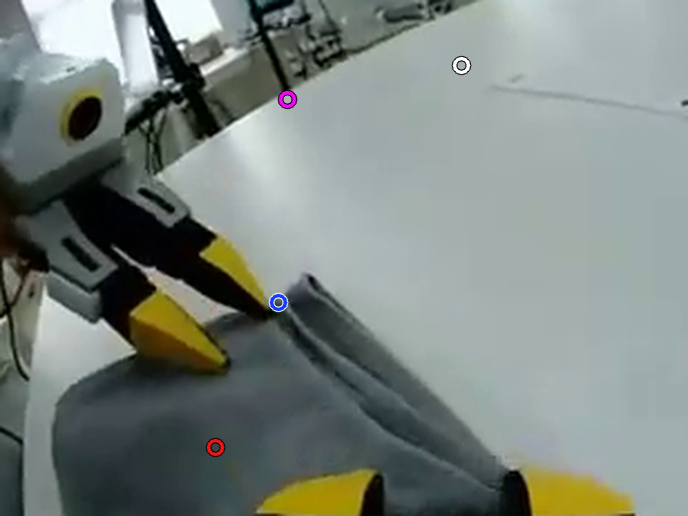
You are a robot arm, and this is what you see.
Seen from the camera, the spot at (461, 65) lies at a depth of 570 millimeters.
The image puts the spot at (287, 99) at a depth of 803 millimeters.
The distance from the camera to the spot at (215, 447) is 171 millimeters.
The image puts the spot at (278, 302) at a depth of 243 millimeters.
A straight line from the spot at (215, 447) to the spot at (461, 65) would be 552 millimeters long.
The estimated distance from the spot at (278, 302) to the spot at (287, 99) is 640 millimeters.
